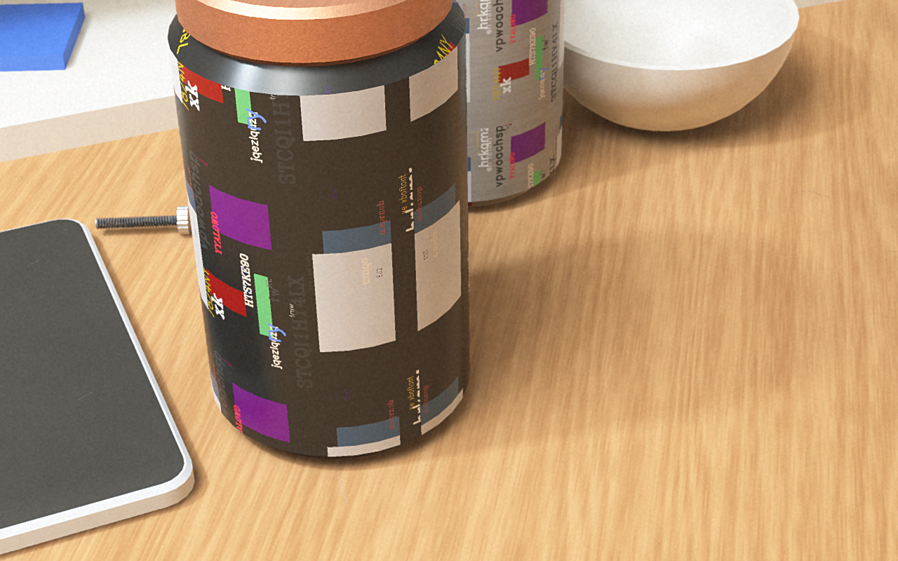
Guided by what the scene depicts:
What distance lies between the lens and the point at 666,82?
55.7 cm

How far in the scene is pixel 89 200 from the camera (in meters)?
0.56

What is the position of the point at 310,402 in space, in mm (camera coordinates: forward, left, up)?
(432, 37, -33)

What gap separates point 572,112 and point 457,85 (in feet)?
0.69

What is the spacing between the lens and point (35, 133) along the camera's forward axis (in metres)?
0.59

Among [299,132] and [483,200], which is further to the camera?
[483,200]

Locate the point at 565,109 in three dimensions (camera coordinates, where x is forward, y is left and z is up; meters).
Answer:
(0.613, -0.044, 0.065)

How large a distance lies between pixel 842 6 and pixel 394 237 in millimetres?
345

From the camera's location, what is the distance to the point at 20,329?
1.604 feet

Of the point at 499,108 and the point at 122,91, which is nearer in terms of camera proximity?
the point at 499,108

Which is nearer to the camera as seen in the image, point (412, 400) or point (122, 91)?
point (412, 400)

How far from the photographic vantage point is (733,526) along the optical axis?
42.5 centimetres

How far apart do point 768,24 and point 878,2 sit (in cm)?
10.0

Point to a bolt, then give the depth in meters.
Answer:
[150,221], 0.543 meters

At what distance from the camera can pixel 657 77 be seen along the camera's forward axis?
556mm

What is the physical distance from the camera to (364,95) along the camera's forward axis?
381mm

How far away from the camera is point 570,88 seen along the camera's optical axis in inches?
23.06

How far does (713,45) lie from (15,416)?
312 mm
